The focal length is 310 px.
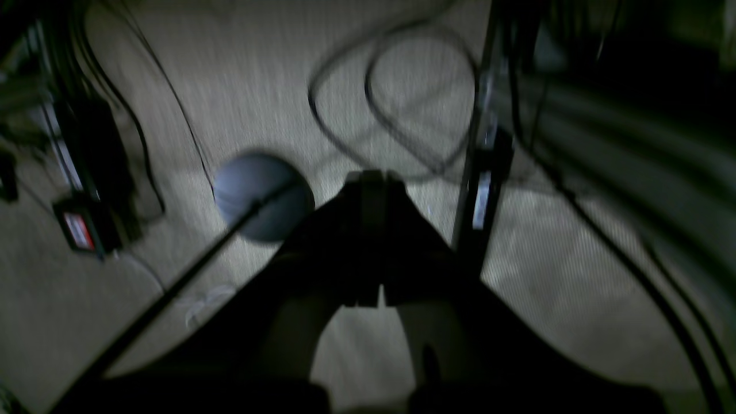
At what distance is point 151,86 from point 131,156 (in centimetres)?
8.7

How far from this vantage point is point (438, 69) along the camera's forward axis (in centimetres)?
25.6

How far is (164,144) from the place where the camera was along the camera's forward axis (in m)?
0.331

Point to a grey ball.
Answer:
(261, 195)

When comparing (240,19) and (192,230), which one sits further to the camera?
(192,230)

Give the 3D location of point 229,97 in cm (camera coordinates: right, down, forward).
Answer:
(-13.8, -10.8, 29.8)

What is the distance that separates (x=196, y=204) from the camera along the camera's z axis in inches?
14.03

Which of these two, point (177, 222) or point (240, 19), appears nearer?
point (240, 19)

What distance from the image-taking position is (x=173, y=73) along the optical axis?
11.70 inches

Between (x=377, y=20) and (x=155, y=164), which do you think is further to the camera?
(x=155, y=164)

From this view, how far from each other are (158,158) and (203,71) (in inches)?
4.58

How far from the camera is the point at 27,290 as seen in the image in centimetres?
44.4

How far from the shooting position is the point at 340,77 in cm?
27.4

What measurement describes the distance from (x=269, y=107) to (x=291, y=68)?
0.143 feet

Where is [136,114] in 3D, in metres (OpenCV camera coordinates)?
(-0.247, -0.099, 0.322)

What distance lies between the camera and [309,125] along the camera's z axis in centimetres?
29.7

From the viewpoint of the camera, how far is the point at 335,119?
291 mm

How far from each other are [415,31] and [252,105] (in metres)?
0.163
